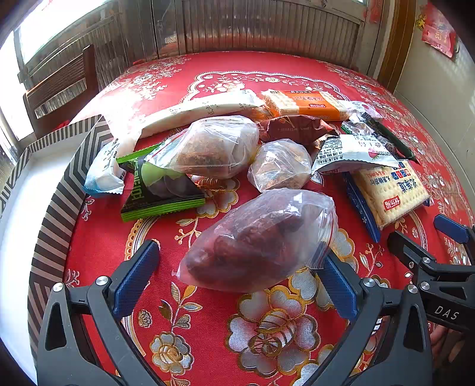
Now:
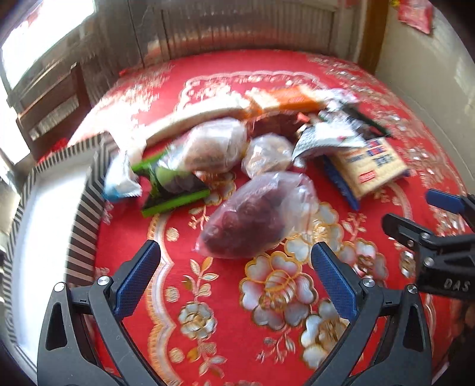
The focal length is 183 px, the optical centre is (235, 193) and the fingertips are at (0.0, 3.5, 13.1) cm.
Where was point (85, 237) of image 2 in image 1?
[58, 233]
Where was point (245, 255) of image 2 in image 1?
[240, 290]
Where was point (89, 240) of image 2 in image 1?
[62, 237]
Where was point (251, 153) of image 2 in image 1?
[262, 159]
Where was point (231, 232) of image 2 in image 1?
[224, 261]
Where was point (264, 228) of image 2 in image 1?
[269, 261]
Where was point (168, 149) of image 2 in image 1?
[162, 143]
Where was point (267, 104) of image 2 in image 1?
[285, 105]
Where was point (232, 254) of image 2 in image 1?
[222, 286]
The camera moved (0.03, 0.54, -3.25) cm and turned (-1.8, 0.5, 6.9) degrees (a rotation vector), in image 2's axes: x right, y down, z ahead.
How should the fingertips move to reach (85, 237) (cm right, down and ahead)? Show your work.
Match in image 1: (58, 233)
Lens distortion: too large to triangulate
Depth ≈ 13.0 cm
Right of the camera ≈ -14.5 cm
Down from the camera ≈ 4.3 cm
Offset = (right, down, depth) - fingertips = (-14.5, 4.3, 13.0) - (0.0, 3.5, 13.1) = (-14.5, 0.8, -0.1) cm
Between the fingers? no
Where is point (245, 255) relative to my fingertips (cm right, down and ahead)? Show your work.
Match in image 1: (240, 290)
Lens distortion: too large to triangulate
Depth ≈ 12.2 cm
Right of the camera ≈ 0.7 cm
Down from the camera ≈ 4.3 cm
Offset = (right, down, depth) - fingertips = (0.7, 4.3, 12.2) - (0.0, 3.5, 13.1) = (0.7, 0.8, -0.9) cm
Between the fingers? yes
